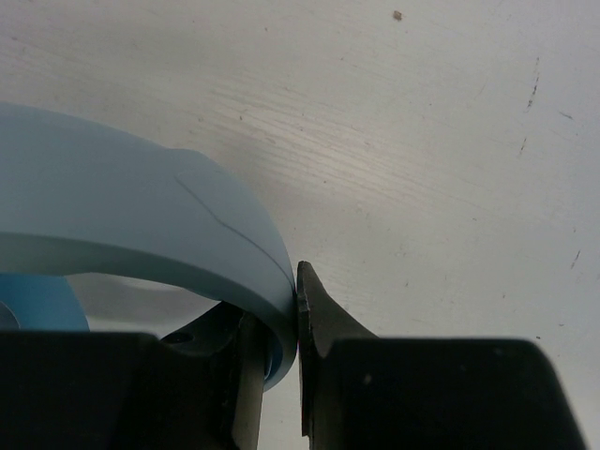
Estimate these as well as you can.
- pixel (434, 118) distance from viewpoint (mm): 247
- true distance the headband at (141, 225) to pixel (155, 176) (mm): 12
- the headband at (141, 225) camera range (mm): 68
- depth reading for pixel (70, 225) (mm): 61
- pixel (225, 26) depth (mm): 218
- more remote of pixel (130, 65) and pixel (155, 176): pixel (130, 65)
